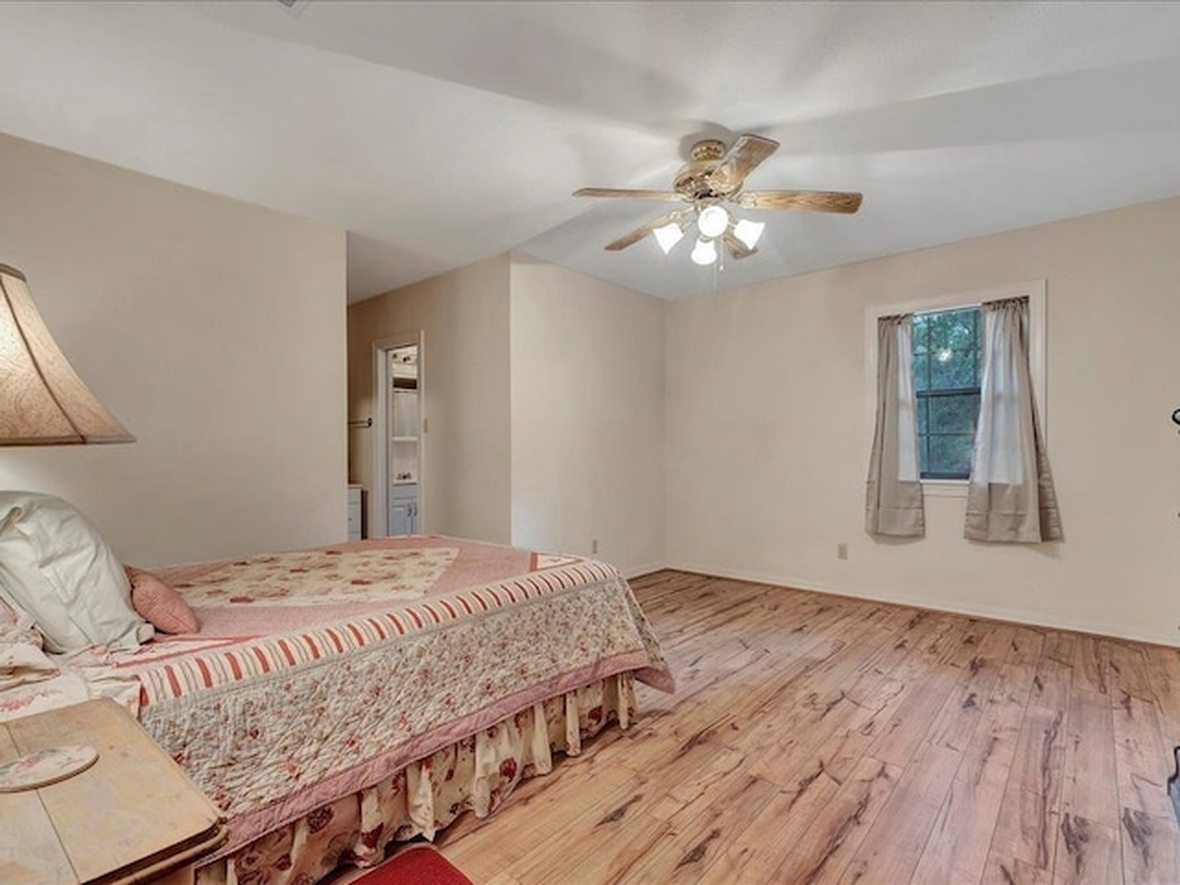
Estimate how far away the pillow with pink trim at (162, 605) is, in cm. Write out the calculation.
Endpoints: (126, 566), (194, 634)
True size: about 24.7 cm
Size in the image = sqrt((194 - 126)^2 + (634 - 566)^2) = 96 px
Focal length: about 560 px
Distance = focal length * true size / size in the image = 560 * 24.7 / 96 = 144.1 cm
